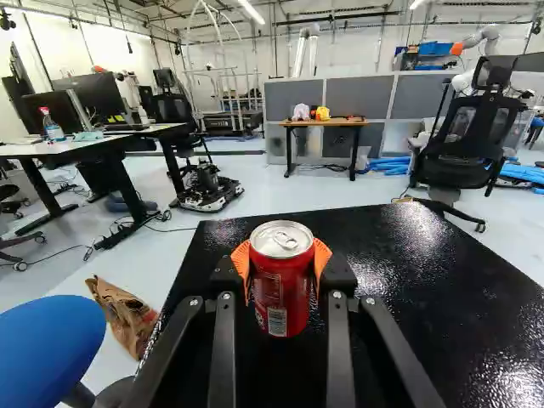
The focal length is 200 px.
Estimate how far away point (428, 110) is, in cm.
256.2
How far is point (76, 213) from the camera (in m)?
2.19
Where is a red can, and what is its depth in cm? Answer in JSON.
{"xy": [282, 281], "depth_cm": 16.4}
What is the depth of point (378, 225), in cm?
37.2
